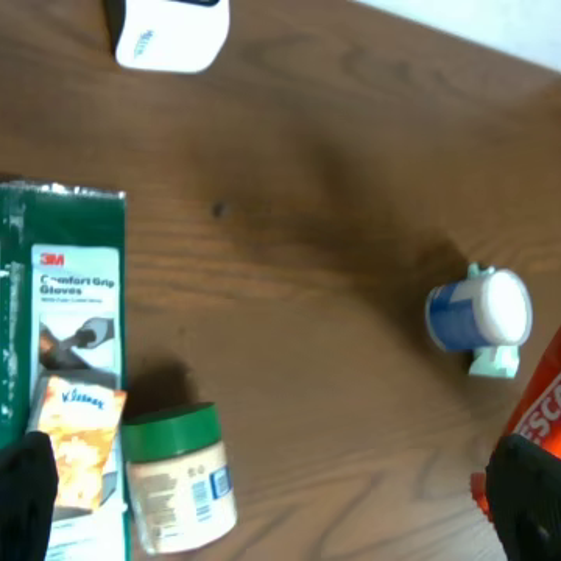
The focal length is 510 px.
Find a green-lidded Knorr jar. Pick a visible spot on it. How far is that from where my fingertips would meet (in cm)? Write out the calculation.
Where the fingertips would meet: pixel (269, 461), depth ≈ 9.5 cm
Green-lidded Knorr jar: pixel (172, 437), depth ≈ 32.2 cm
Ahead = object depth - fingertip depth = 32.2 - 9.5 = 22.7 cm
Right of the fingertips ≈ -6.4 cm
Down from the fingertips ≈ 6.5 cm
Straight-line distance = √(ahead² + right² + down²) = √(22.7² + (-6.4)² + 6.5²) = 24.5 cm
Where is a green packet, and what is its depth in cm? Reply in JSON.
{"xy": [10, 314], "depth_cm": 32.7}
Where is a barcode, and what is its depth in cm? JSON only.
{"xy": [200, 490], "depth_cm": 31.9}
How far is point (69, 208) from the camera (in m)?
0.368
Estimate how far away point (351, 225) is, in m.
0.532
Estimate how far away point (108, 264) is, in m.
0.370
